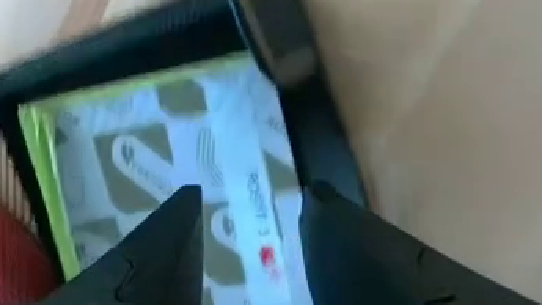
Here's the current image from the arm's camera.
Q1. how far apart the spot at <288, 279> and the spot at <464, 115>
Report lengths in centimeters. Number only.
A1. 6.3

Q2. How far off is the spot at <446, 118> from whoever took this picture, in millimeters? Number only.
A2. 132

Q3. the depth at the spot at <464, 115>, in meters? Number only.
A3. 0.131

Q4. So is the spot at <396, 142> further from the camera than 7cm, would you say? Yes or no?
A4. yes

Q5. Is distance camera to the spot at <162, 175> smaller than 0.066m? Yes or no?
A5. no

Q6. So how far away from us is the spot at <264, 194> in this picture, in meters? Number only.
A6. 0.138

